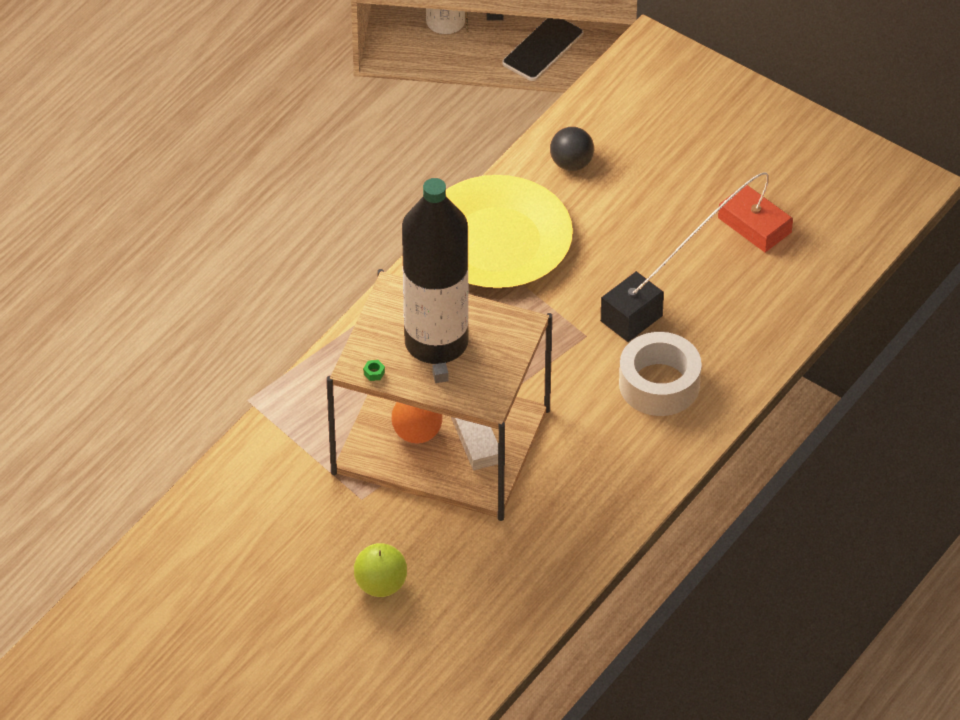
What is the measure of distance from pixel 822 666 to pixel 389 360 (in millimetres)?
974

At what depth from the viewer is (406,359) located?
5.248 m

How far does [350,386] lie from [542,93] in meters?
1.613

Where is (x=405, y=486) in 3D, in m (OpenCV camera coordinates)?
(-0.104, 0.176, 5.355)

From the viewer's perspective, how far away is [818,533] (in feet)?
17.980

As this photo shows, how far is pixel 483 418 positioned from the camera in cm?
518.2

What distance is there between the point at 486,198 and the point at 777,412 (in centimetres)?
80.9

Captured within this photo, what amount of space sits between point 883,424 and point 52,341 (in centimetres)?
155.7

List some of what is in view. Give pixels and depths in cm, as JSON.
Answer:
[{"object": "cube", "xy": [440, 373], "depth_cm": 520.8}]

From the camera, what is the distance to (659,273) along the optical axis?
5624 mm

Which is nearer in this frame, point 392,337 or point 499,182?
point 392,337

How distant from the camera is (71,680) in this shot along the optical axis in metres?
5.161

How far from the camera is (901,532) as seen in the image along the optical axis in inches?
229.58

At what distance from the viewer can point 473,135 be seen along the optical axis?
6667mm

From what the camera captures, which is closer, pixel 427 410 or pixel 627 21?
pixel 427 410

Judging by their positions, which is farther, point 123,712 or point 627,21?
point 627,21

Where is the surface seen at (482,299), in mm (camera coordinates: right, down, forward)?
(3, -84, 5317)

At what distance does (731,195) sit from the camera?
5.473 meters
